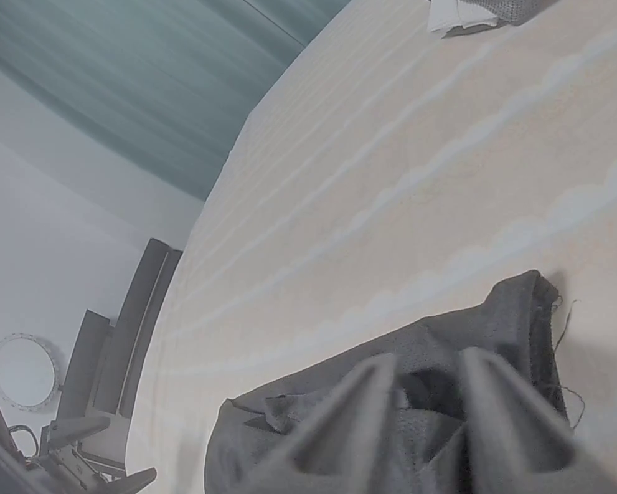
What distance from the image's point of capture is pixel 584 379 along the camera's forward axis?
7.7 centimetres

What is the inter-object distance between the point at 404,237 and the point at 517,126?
91 mm

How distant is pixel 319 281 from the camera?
0.831ft

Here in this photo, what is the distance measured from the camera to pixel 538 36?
5.47 inches

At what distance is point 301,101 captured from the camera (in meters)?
0.629

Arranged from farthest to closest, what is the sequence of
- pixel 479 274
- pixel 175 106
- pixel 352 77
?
1. pixel 175 106
2. pixel 352 77
3. pixel 479 274

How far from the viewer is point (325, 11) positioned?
1222 millimetres

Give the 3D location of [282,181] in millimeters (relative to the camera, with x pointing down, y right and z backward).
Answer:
(-89, -38, -458)

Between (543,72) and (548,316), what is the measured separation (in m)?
0.136

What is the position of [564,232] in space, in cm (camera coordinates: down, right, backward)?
(-0.2, 9.7, -9.8)

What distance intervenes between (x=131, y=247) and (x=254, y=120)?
1.766 meters

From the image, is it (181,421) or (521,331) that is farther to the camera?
(181,421)

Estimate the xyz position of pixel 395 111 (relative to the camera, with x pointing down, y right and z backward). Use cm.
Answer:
(-11.8, 7.1, -26.0)

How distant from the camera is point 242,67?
1.583 m

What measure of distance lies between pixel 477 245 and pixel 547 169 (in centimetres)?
4.8

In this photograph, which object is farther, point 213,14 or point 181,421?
point 213,14

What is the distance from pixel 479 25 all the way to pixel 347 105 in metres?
0.197

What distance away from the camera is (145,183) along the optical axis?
8.192 ft

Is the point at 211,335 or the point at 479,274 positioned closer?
the point at 479,274

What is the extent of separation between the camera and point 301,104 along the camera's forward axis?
616 mm

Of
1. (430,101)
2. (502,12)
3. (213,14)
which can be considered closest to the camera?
(502,12)

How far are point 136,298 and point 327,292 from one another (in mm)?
2405

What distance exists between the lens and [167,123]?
2.050 meters
